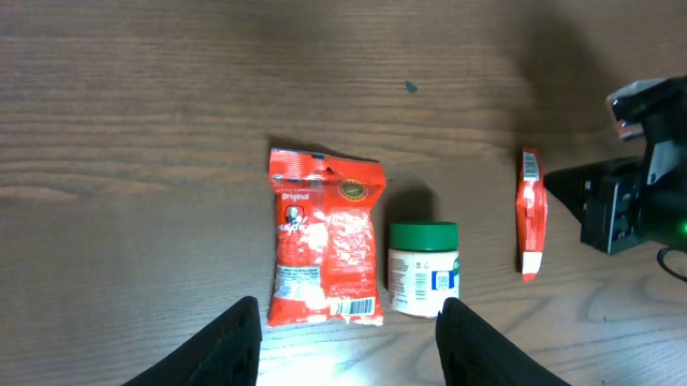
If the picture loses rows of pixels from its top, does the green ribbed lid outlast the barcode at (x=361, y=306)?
no
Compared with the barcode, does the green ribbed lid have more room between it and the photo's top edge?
no
